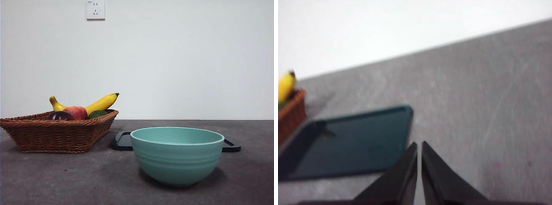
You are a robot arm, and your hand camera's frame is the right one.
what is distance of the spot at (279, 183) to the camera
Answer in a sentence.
The camera is separated from the spot at (279, 183) by 13 inches.

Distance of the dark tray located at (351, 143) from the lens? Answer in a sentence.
The camera depth at the dark tray located at (351, 143) is 14 inches.

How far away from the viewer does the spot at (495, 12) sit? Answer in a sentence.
Seen from the camera, the spot at (495, 12) lies at a depth of 24 inches.

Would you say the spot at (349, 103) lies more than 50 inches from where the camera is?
No

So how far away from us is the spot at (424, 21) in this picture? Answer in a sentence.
The spot at (424, 21) appears at a camera distance of 25 inches.

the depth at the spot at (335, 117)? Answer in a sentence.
The spot at (335, 117) sits 18 inches from the camera.

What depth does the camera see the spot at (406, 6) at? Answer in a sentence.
Seen from the camera, the spot at (406, 6) lies at a depth of 25 inches.

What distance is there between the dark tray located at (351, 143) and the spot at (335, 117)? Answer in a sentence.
The distance from the dark tray located at (351, 143) to the spot at (335, 117) is 5 inches.

